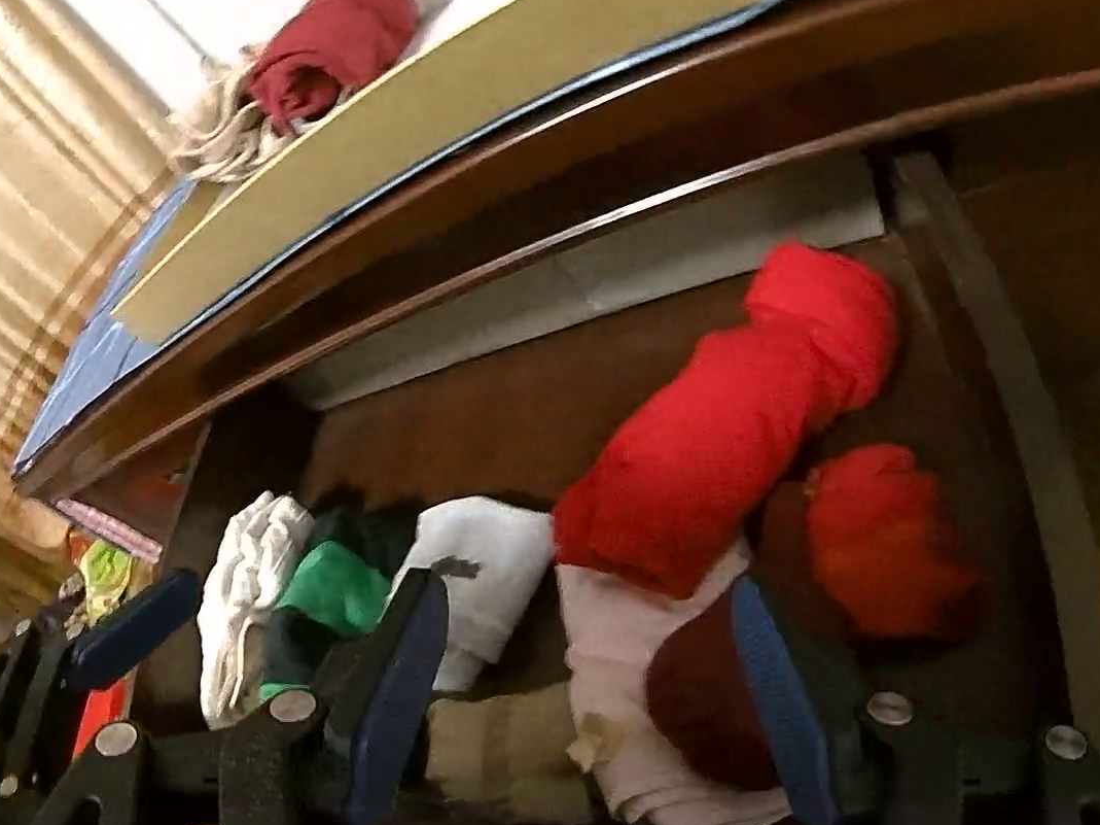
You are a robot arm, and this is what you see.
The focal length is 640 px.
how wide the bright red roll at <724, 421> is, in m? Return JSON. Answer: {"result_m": 0.052}
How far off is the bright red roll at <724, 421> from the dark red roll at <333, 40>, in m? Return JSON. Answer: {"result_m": 0.249}
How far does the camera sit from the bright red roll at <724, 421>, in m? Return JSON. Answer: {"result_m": 0.209}
